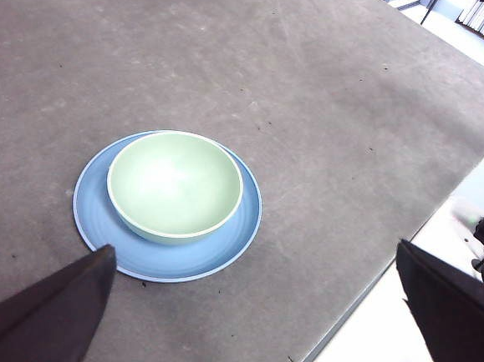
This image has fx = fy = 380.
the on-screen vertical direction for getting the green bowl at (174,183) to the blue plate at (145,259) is down
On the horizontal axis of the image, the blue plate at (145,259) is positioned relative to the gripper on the left.
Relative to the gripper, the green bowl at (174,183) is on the left.
